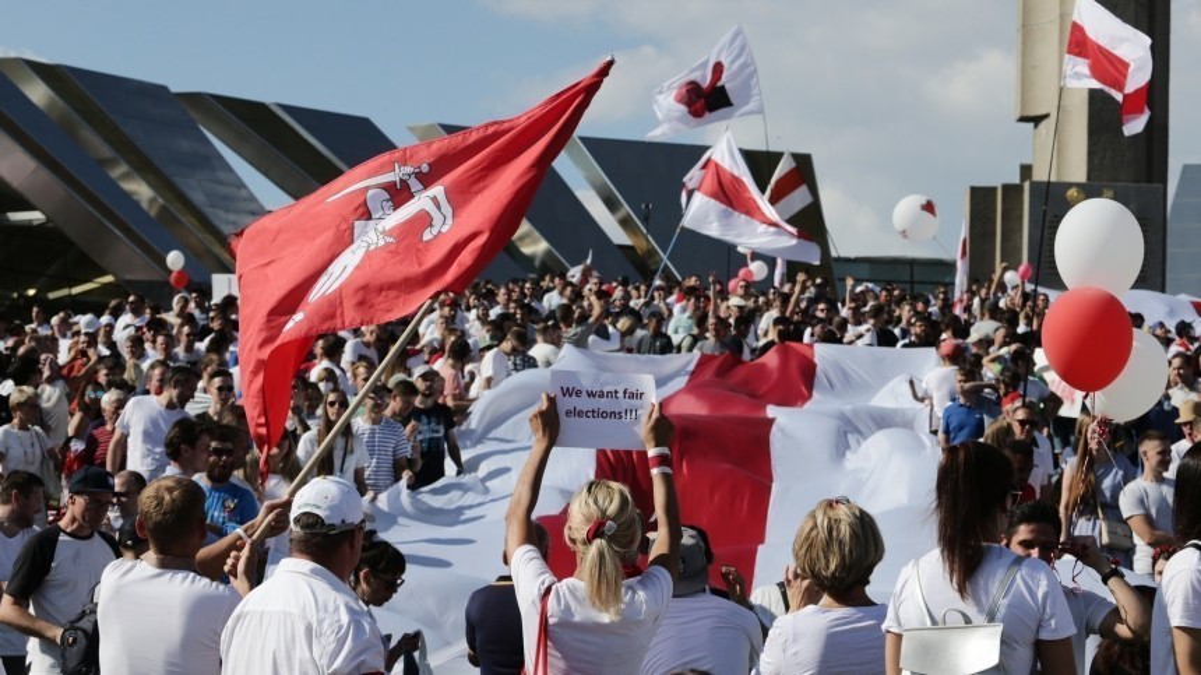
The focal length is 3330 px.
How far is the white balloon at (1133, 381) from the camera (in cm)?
1351.6
